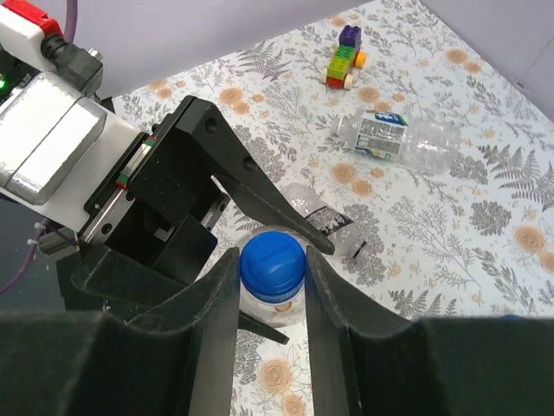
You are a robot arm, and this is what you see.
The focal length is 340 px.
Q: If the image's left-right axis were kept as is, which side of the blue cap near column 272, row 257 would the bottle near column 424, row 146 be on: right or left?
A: Right.
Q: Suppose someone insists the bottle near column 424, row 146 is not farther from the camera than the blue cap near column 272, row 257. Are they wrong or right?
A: Wrong.
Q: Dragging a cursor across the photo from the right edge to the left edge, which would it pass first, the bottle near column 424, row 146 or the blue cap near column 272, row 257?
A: The bottle.
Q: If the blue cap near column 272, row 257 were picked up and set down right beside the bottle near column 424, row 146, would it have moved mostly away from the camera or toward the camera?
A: Away from the camera.
